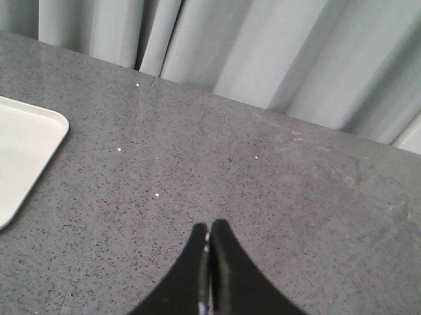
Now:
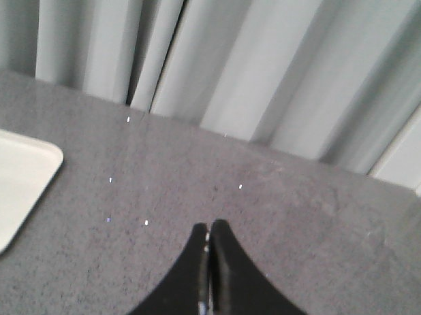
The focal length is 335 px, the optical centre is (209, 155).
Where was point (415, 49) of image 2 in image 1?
out of view
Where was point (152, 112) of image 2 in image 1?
[163, 77]
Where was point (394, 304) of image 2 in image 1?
[417, 282]
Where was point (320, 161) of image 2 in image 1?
[342, 131]
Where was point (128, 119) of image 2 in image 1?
[137, 85]
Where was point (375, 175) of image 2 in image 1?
[400, 146]
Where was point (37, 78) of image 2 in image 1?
[40, 41]
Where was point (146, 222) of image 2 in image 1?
[156, 195]
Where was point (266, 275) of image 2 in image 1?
[282, 250]
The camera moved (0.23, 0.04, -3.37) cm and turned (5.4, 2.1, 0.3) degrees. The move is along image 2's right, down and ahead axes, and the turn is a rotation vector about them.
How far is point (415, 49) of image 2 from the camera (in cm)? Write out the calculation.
In image 1: out of view, so can't triangulate
Estimated depth ≈ 66.1 cm
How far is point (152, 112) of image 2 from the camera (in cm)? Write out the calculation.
In image 1: (163, 77)
Lens distortion: small
Without the rotation = (163, 77) rotated by (-5.4, -2.1, -0.3) degrees = (151, 110)
Disparity in y = 110 - 112 = -2 px, too small to triangulate
Estimated depth ≈ 72.9 cm
